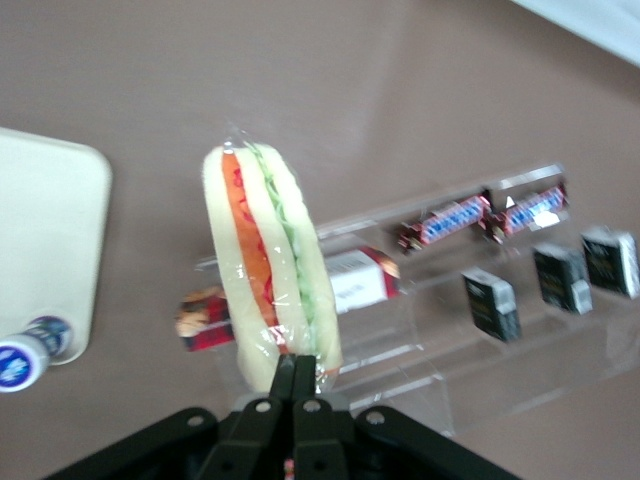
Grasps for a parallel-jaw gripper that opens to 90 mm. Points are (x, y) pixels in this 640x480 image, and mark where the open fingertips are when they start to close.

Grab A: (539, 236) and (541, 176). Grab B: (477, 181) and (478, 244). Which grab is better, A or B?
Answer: B

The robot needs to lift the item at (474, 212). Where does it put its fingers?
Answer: [[476, 181], [478, 245]]

